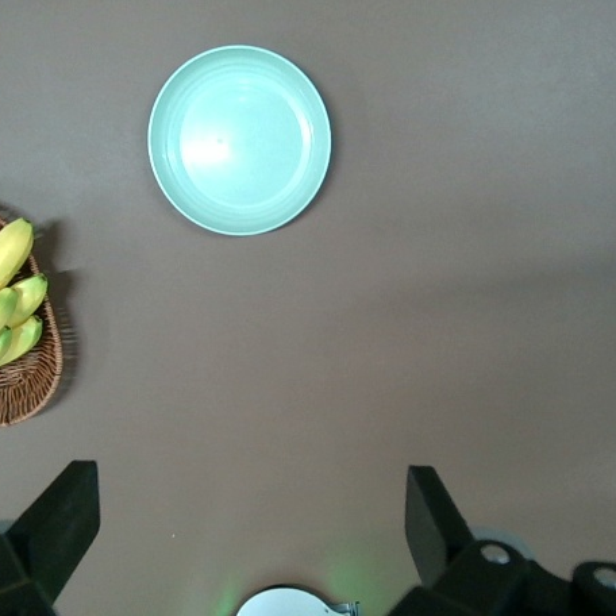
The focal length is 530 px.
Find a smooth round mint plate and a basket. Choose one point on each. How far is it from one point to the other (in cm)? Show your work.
Smooth round mint plate: at (238, 133), depth ≈ 58.0 cm
Basket: at (2, 396), depth ≈ 64.9 cm
Offset across the image ≈ 43.0 cm
Depth offset = 64.9 - 58.0 = 6.9 cm
Straight-line distance = √(offset across the image² + depth offset²) = √(43.0² + 6.9²) = 43.6 cm
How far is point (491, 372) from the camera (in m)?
0.643
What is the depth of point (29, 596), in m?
0.084
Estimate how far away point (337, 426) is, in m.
0.663
